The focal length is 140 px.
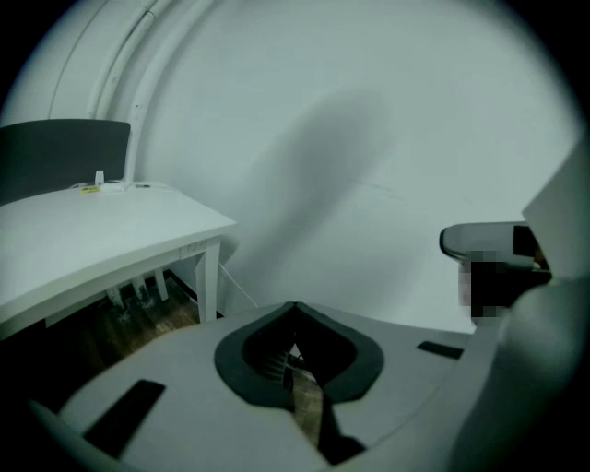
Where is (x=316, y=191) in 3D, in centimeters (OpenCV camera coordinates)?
(6.6, -13.0, 39.7)

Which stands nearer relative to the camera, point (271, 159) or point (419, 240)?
point (419, 240)

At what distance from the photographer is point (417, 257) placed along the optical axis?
0.336m

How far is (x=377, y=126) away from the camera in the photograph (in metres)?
0.293

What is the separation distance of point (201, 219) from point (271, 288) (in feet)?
1.226

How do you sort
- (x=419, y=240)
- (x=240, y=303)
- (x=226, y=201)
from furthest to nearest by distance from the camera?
(x=240, y=303), (x=226, y=201), (x=419, y=240)

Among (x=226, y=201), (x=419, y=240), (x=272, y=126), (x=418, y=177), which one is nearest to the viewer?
(x=418, y=177)

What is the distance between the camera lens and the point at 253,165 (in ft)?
1.437

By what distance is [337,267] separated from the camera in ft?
1.421

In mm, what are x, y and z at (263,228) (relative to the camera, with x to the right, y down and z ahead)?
(-111, -26, 489)

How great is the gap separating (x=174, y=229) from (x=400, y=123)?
621mm

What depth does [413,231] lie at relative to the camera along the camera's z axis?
0.327m

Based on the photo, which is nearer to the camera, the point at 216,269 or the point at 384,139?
the point at 384,139

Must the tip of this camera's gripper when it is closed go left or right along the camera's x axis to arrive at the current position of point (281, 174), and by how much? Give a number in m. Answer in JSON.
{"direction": "left", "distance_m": 0.048}

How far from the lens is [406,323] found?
0.387m

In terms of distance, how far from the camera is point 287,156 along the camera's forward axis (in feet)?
1.300

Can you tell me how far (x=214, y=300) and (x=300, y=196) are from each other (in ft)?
1.553

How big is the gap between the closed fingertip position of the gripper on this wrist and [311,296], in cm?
42.7

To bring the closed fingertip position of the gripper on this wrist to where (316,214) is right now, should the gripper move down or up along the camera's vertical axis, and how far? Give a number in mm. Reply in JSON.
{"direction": "up", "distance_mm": 117}

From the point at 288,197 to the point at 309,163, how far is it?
0.122 m

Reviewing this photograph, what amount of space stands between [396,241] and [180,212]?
612 millimetres

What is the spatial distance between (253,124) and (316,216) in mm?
387

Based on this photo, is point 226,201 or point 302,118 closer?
point 302,118

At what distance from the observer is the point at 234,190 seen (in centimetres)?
48.7

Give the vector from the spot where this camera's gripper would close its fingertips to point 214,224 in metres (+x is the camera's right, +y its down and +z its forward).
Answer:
(-0.208, -0.081, 0.211)

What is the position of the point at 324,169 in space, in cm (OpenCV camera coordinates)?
(8.8, -19.0, 37.2)

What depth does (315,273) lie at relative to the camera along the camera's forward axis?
46.5 centimetres
